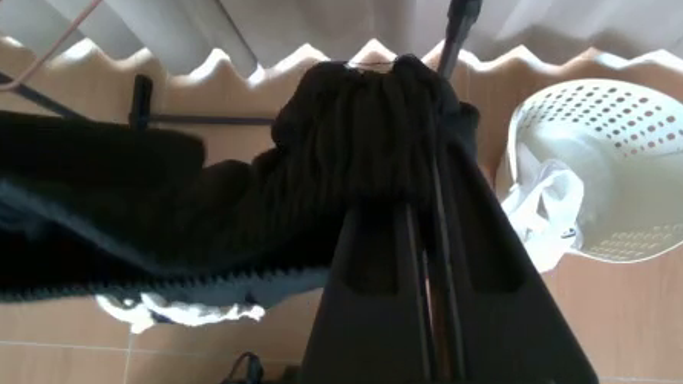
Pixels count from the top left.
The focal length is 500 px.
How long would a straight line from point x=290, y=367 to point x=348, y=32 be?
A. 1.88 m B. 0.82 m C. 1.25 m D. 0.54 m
B

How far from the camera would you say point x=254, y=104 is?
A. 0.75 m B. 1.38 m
B

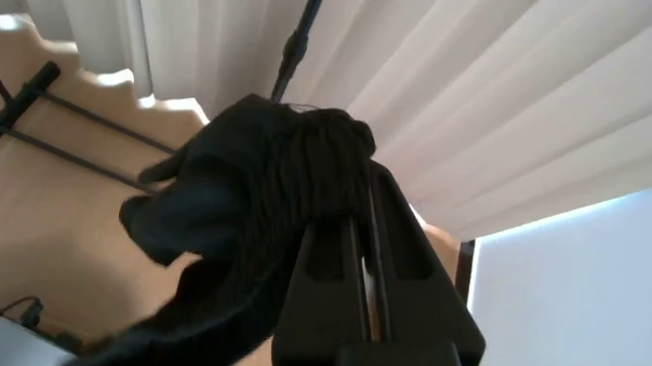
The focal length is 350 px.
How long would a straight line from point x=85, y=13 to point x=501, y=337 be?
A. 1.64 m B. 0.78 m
A

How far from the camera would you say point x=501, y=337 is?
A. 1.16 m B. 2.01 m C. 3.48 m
A

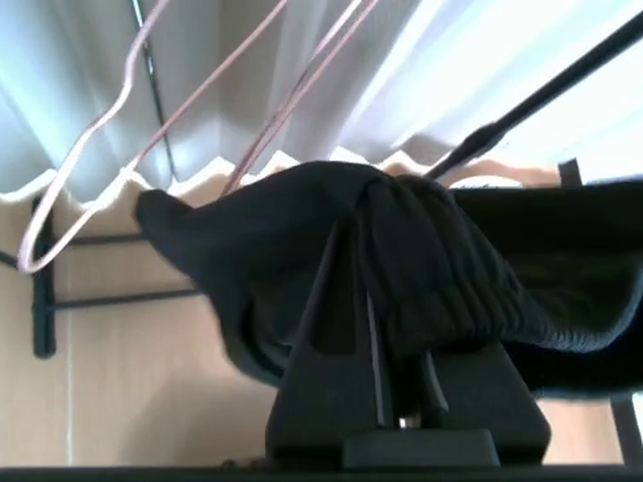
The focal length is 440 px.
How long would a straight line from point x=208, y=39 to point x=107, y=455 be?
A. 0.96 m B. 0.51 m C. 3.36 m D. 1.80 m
A

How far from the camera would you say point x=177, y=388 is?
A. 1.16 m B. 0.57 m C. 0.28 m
A

